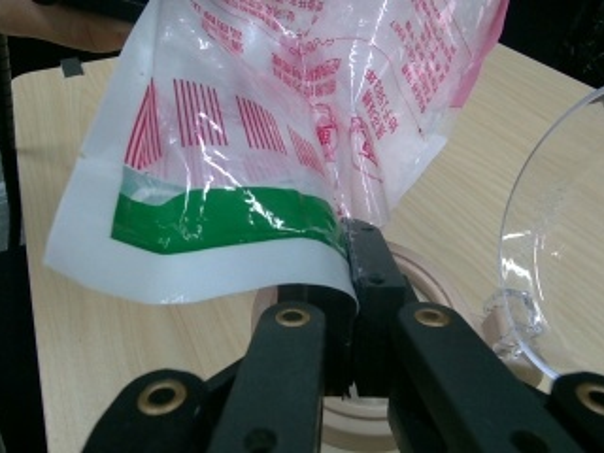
Need depth of the spot at (16,367) from the camera.
A: 50.2 cm
B: 32.3 cm
-> B: 32.3 cm
Which one is more distant from the lens: the spot at (455,151) or the spot at (397,221)?
A: the spot at (455,151)
B: the spot at (397,221)
-> A: the spot at (455,151)
In this picture, how far from the camera is the spot at (463,338)?
A: 25.8 cm
B: 13.4 cm
C: 6.9 cm
D: 3.6 cm
-> C: 6.9 cm
Distance from the spot at (16,367) to the spot at (463,338)?
A: 37.1 cm
B: 23.5 cm
-> A: 37.1 cm
How far away from the viewer does the spot at (382,91) sit?
A: 8.1 cm
B: 4.8 cm
C: 13.6 cm
-> C: 13.6 cm
How far does the camera sit from the spot at (587,57)?
A: 160.4 cm
B: 273.0 cm
-> A: 160.4 cm
Give the depth of the spot at (387,29) relative to the camera.
A: 6.8 cm
B: 13.0 cm
C: 1.9 cm
D: 3.6 cm
-> B: 13.0 cm
In the actual world, the spot at (455,151) is how far from the spot at (397,221)?
A: 20.2 cm
B: 11.7 cm
-> B: 11.7 cm
